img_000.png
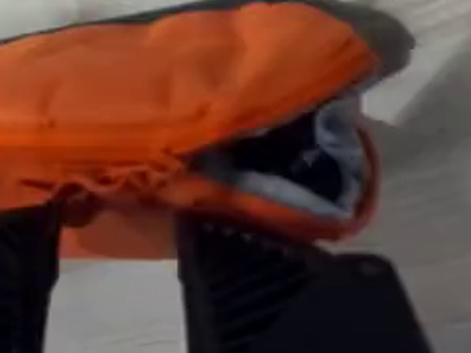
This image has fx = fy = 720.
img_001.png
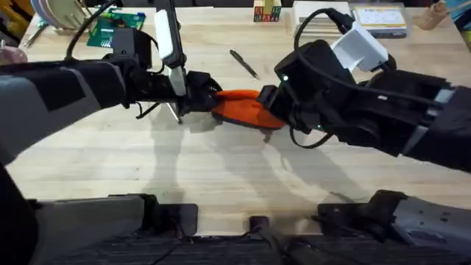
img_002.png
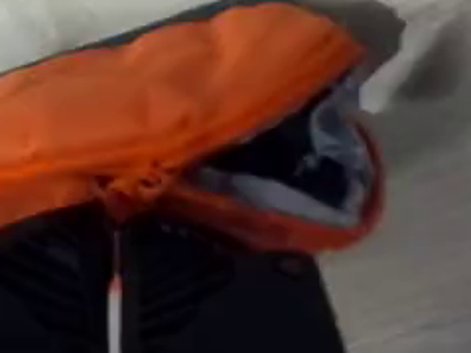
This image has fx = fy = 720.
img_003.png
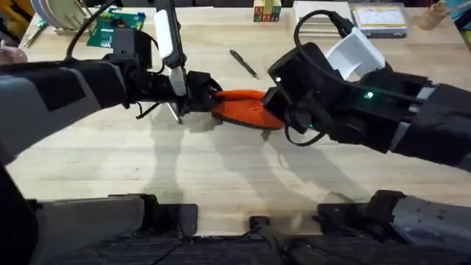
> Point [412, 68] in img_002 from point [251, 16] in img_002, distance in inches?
2.3 inches.
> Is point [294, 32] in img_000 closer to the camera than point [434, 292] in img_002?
Yep.
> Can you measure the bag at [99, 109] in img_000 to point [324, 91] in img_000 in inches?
2.6 inches.
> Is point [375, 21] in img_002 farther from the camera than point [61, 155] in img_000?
Yep.
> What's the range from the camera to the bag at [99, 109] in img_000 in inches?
8.3 inches.
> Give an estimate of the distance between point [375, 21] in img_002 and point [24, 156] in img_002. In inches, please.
4.9 inches.
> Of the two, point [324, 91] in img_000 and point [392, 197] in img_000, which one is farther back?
Point [392, 197] in img_000.
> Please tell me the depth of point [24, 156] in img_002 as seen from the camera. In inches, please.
7.9 inches.
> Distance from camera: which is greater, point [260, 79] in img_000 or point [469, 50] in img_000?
Point [469, 50] in img_000.
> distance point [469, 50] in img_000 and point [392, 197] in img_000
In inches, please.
2.2 inches.
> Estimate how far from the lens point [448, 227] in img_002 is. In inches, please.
10.0 inches.
